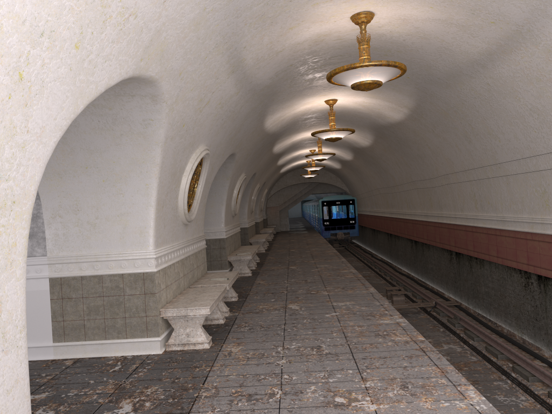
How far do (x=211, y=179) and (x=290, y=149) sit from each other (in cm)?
949

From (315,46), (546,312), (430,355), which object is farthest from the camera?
(546,312)

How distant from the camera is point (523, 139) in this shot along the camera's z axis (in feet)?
24.2

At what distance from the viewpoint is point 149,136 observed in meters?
5.22

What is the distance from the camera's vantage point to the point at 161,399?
425 cm

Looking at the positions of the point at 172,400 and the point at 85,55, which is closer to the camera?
the point at 85,55

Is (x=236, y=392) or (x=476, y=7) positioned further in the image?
(x=476, y=7)

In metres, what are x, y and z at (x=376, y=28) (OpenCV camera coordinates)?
(1.38, -2.44, 6.55)

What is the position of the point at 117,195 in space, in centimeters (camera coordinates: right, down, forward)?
(-187, -14, 563)

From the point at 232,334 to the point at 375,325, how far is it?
1913 millimetres

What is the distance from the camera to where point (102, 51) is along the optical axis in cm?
320

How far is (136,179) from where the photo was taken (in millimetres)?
5557

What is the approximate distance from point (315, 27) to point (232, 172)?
5.50 metres

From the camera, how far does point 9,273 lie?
278 centimetres

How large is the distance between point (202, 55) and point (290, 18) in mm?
1321

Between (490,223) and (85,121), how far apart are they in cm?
777

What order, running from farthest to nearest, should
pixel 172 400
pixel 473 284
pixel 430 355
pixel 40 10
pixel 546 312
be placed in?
pixel 473 284 > pixel 546 312 > pixel 430 355 > pixel 172 400 > pixel 40 10

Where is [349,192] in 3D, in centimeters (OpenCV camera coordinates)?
(459, -90, 3006)

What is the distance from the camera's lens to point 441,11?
5774 millimetres

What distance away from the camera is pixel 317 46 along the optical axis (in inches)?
274

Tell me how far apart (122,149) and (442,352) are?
21.6 ft

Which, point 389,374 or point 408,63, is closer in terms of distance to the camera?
point 389,374

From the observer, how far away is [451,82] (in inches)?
307
